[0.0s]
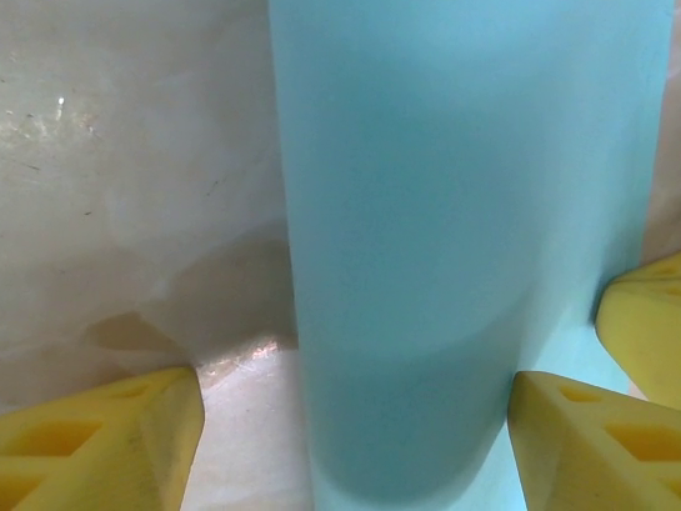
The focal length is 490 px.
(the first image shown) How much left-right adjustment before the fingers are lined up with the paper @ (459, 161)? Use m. Right 0.018 m.
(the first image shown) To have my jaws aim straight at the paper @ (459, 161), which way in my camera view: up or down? Up.
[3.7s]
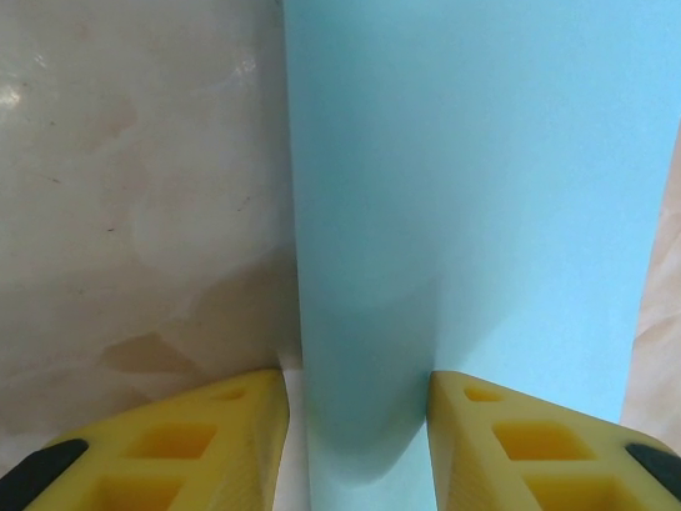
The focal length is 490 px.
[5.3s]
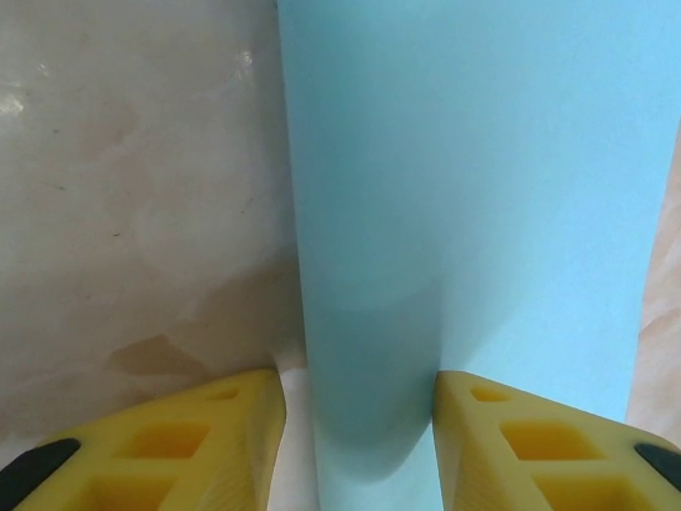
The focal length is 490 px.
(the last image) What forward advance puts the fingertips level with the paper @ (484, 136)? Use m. 0.017 m.
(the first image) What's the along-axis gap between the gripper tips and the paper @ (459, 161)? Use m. 0.014 m.
